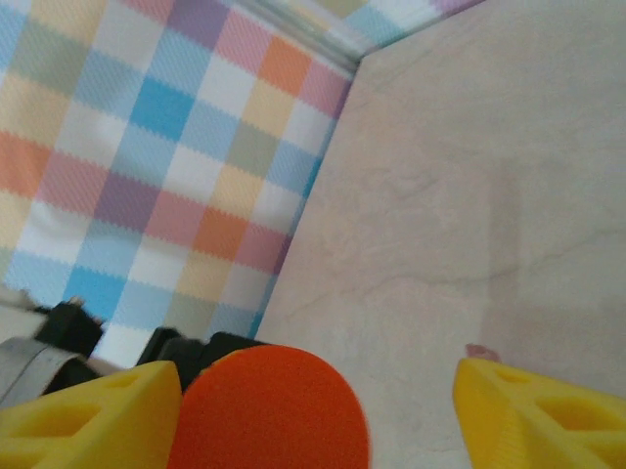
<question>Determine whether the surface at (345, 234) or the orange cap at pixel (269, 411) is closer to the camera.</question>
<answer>the orange cap at pixel (269, 411)</answer>
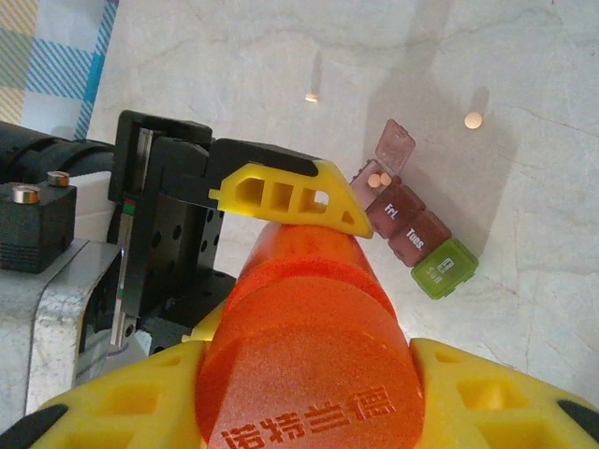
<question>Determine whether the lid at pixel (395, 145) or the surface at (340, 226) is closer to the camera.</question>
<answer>the surface at (340, 226)</answer>
